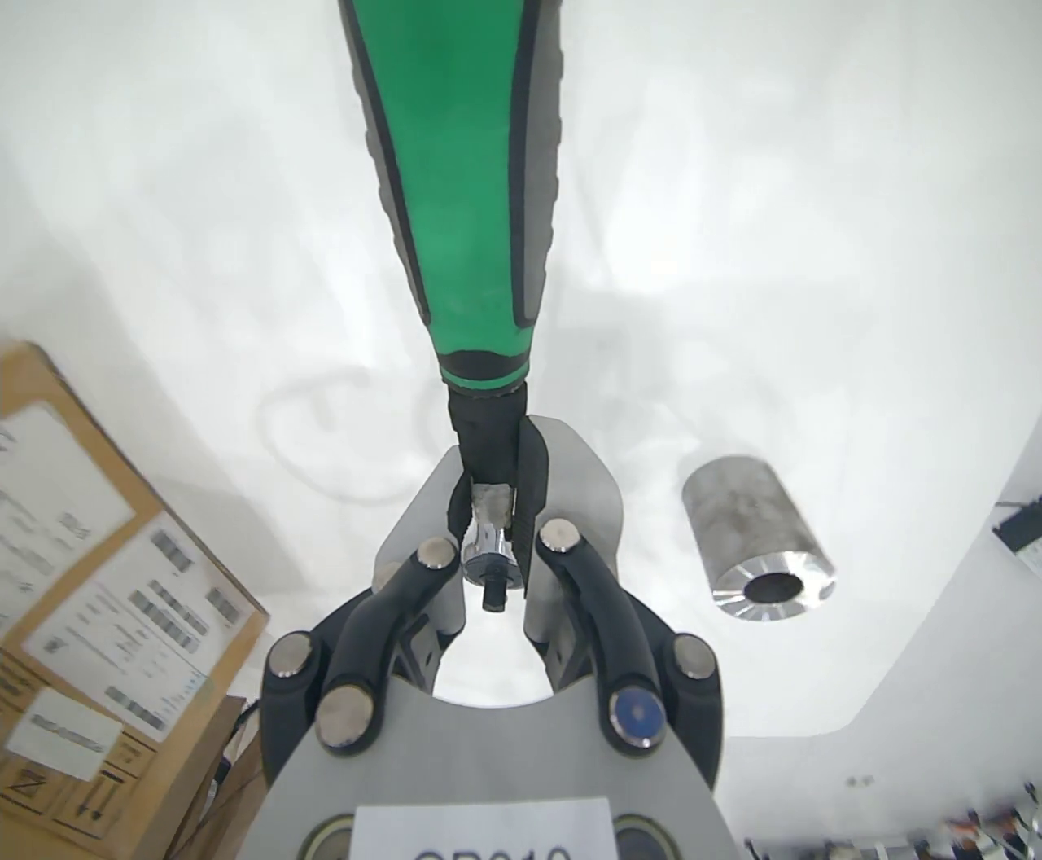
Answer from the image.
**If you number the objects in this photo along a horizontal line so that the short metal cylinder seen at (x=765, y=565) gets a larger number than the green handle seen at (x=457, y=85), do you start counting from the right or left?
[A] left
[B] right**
A

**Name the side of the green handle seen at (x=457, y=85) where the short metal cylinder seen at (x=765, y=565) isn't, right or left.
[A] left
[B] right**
A

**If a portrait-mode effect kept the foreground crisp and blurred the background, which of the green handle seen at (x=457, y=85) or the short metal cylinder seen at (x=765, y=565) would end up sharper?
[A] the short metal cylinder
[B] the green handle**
B

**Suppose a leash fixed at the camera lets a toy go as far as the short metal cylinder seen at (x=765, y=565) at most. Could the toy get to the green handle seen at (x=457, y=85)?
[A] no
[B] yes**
B

